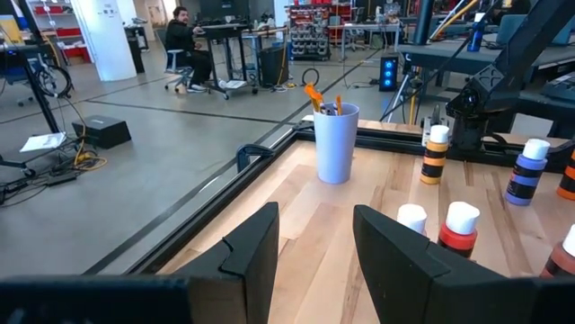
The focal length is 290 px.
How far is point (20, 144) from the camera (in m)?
2.732
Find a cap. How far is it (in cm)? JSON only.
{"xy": [464, 214], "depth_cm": 27.9}
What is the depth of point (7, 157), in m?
2.489
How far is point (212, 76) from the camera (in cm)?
446.9
